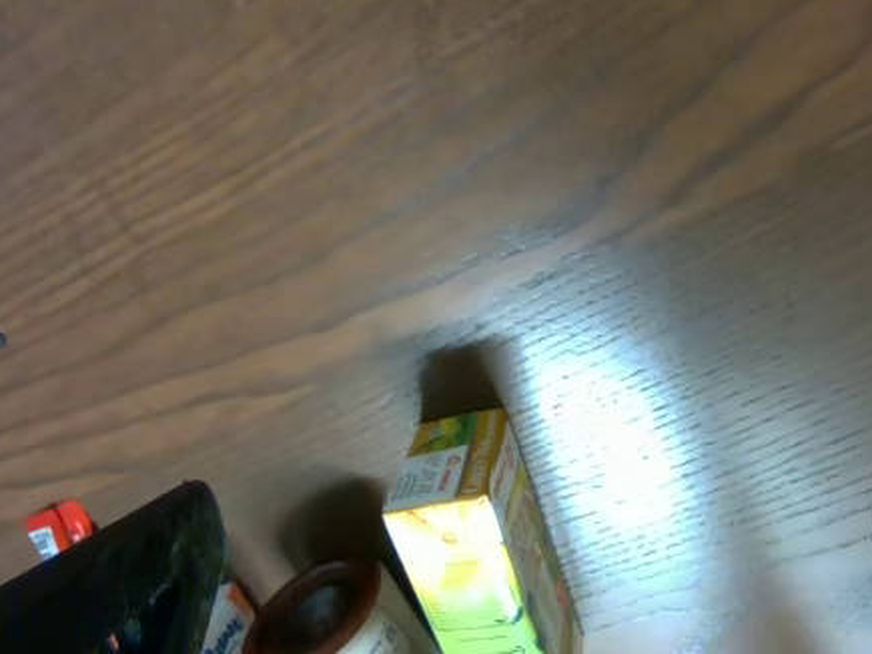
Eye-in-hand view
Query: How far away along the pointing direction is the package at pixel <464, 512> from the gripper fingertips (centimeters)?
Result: 9.3 centimeters.
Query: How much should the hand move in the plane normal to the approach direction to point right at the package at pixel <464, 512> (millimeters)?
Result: 24 millimeters left, 85 millimeters down.
